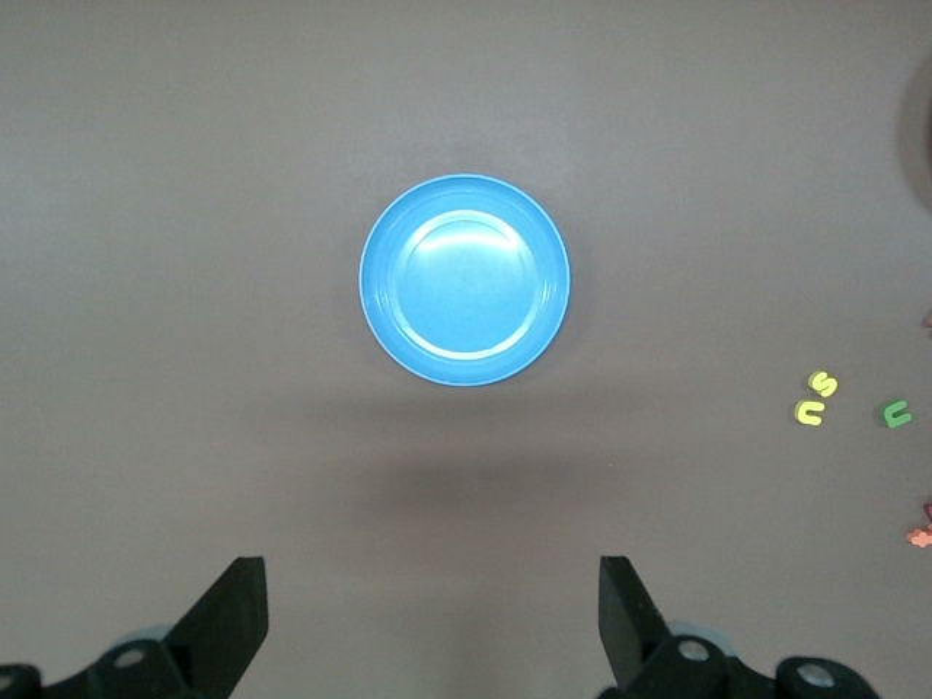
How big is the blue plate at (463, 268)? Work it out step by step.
True size ~ 19.5 cm
Edge pixels: (465, 175), (465, 385)
Apparent size = 385 - 175 = 210 px
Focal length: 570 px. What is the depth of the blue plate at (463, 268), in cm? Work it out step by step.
Depth = focal length * true size / apparent size = 570 * 19.5 / 210 = 52.9 cm
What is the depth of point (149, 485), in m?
0.592
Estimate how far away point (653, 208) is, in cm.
53.5
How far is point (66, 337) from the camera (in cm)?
56.9
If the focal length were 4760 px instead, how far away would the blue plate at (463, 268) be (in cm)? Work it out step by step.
Depth = focal length * true size / apparent size = 4760 * 19.5 / 210 = 442.0 cm
